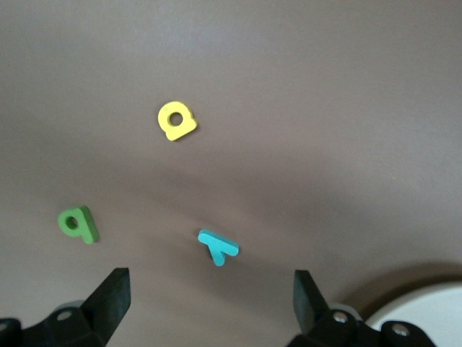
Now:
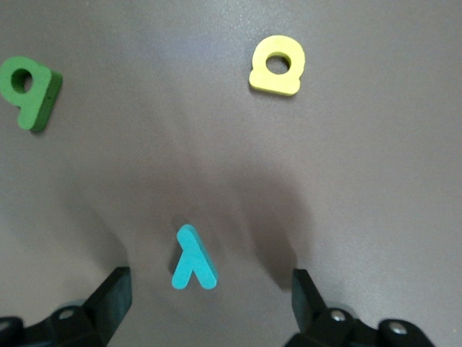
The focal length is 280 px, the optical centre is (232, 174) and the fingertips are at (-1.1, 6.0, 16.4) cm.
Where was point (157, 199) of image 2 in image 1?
[177, 228]
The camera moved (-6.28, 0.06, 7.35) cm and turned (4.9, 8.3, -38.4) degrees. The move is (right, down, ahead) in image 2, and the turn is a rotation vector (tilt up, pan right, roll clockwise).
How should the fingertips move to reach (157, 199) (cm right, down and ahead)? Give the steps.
Same point in image 1: (177, 228)
Lens distortion: small
Corrected for the turn = (177, 228) rotated by (-4.9, -8.3, 38.4) degrees = (104, 192)
Shift in x = 104 - 157 = -53 px
Pixels from centre = 104 - 232 = -128 px
Depth = (focal length × move right - pixels from centre × move ahead) / shift = (280 × (-6.28) - (-128) × 7.35) / (-53) = (-1758.4 - (-940.8)) / (-53) = -817.6 / (-53) = 15.4 cm
Right of the camera = (x - centre x) × depth / focal length = (157 - 232) × 15.4 / 280 = -4.1 cm
Down from the camera = (y - centre y) × depth / focal length = (199 - 174) × 15.4 / 280 = 1.4 cm
Offset = (right, down, depth) - fingertips = (-4.1, 1.4, 15.4) - (-1.1, 6.0, 16.4) = (-3.0, -4.6, -1.0) cm
Between the fingers? no
